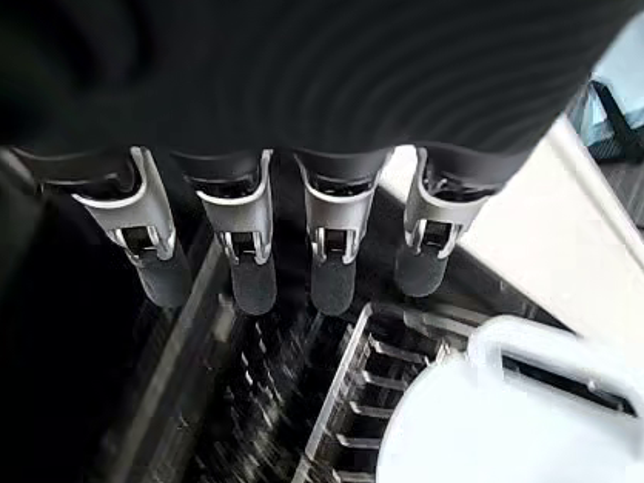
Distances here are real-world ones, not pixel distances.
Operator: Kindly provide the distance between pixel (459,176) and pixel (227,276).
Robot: Approximately 113 millimetres.
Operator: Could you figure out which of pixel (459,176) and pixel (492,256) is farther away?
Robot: Pixel (492,256) is the more distant one.
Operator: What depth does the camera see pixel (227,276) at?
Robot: Around 183 millimetres.
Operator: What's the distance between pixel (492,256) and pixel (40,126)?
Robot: Looks like 295 millimetres.
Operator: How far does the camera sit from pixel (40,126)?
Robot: Pixel (40,126) sits about 62 millimetres away.
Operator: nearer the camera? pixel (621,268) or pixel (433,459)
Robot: Pixel (433,459), I think.
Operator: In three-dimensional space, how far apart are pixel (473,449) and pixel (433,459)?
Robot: It comes to 18 millimetres.
